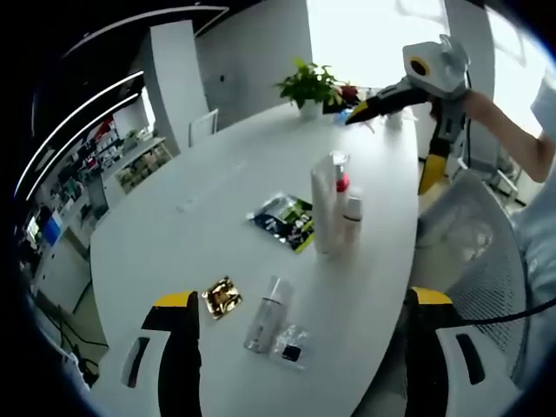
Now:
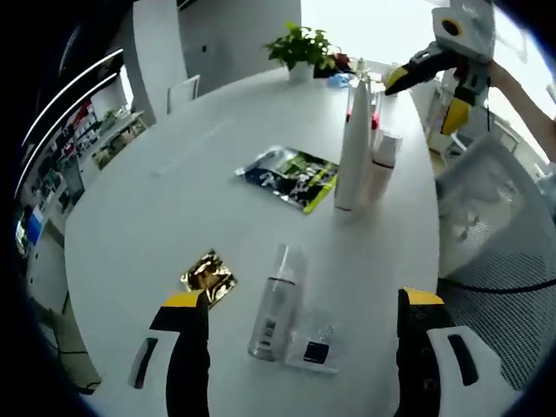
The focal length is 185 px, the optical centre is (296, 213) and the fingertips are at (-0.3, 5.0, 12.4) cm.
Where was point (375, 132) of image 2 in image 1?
[344, 194]
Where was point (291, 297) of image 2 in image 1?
[276, 312]
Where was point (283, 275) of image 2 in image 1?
[273, 297]
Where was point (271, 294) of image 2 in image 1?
[264, 309]
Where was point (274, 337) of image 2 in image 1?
[261, 337]
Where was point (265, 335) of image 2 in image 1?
[257, 336]
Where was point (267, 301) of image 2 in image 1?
[260, 314]
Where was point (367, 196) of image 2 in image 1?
[341, 243]
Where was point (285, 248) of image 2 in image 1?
[277, 279]
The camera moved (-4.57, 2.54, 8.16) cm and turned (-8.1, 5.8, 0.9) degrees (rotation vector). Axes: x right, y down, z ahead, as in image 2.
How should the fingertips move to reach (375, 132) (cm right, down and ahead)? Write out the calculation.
Same point in image 1: (344, 194)
Lens distortion: too large to triangulate
Depth by eye ≈ 17.6 cm
Right of the camera ≈ 8.8 cm
Down from the camera ≈ -9.0 cm
Offset = (right, down, depth) − fingertips = (8.8, -9.0, 17.6) − (-0.3, 5.0, 12.4) = (9.1, -14.0, 5.2) cm
Would the fingertips close on that exact spot? no
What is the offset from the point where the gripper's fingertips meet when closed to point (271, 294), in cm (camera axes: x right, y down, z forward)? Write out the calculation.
Same point in image 1: (264, 309)
Lens distortion: too large to triangulate
Depth by eye ≈ 16.1 cm
Right of the camera ≈ -2.3 cm
Down from the camera ≈ 7.5 cm
Offset = (right, down, depth) − fingertips = (-2.3, 7.5, 16.1) − (-0.3, 5.0, 12.4) = (-2.0, 2.5, 3.7) cm
Would the fingertips close on that exact spot? no
